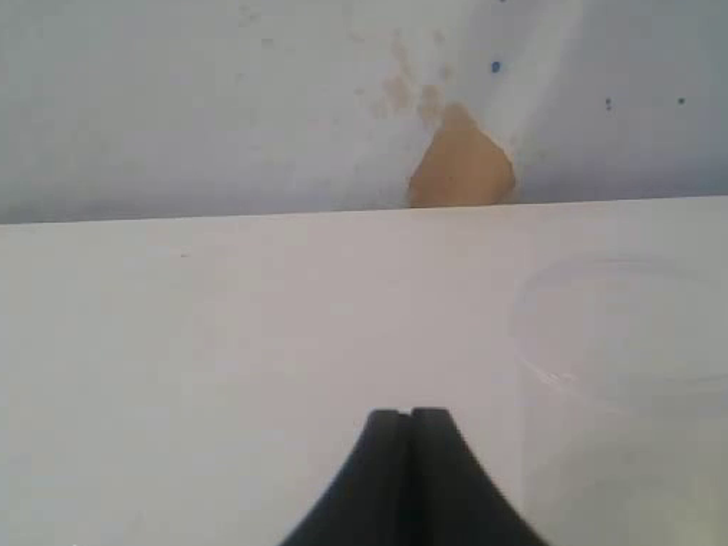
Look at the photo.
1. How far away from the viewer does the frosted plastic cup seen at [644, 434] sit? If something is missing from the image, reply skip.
23.8 cm
